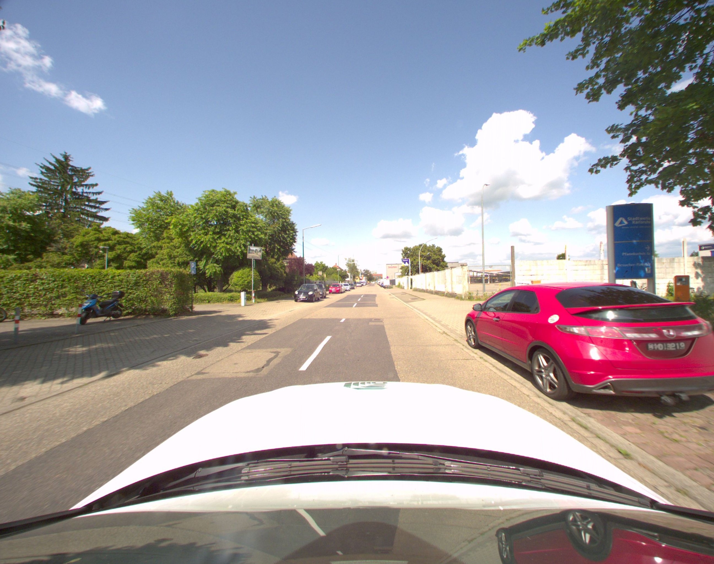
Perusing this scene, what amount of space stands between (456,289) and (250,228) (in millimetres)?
16845

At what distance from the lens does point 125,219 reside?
23.2m

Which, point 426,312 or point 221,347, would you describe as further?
point 426,312

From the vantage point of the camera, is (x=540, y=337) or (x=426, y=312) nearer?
(x=540, y=337)

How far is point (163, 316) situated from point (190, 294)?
1527 millimetres

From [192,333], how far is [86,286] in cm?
886

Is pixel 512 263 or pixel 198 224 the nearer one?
pixel 512 263

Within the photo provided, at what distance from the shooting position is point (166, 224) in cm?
2392

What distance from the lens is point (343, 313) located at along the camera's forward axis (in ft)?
43.0

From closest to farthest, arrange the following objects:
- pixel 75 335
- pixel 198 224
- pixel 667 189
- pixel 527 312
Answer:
pixel 527 312 < pixel 667 189 < pixel 75 335 < pixel 198 224

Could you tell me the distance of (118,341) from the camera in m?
7.30

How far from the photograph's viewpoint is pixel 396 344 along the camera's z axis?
6504 millimetres

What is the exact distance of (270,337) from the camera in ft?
25.6

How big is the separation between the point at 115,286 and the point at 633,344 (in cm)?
1694

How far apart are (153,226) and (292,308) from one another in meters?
16.4

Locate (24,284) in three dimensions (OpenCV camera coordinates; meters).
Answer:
(-15.30, 0.17, 12.12)

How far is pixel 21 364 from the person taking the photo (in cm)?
534

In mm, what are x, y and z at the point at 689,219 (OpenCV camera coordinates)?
(8344, -1528, 6806)

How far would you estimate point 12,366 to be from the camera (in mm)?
5151

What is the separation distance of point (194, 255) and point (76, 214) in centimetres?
2827

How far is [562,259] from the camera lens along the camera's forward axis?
16.9m

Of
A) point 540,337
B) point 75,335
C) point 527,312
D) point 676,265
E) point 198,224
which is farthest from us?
point 198,224

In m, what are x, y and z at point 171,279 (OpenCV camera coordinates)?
(-8.70, -0.03, 12.19)
